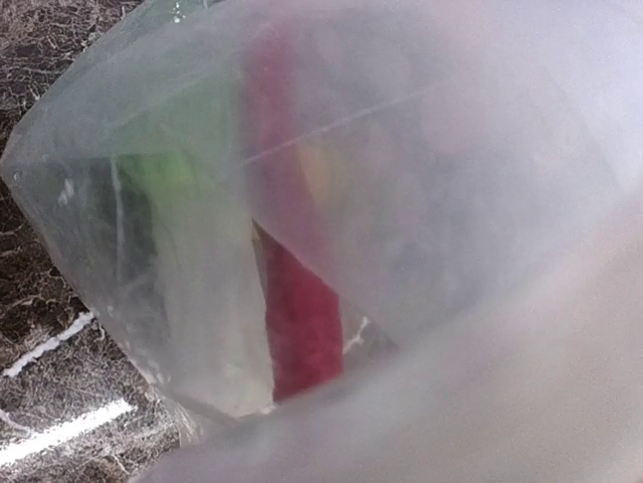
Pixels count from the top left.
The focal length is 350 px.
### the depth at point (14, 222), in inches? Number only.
5.3

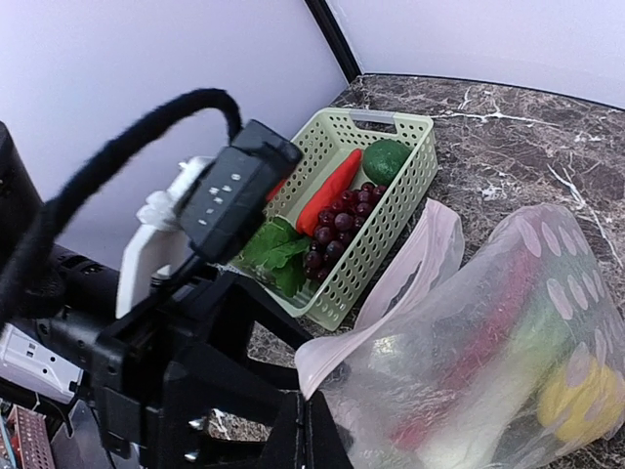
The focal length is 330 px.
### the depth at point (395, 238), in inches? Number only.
15.8

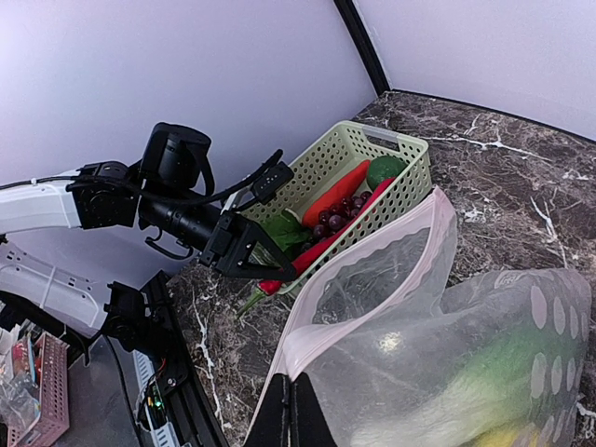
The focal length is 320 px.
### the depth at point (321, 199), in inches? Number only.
20.4

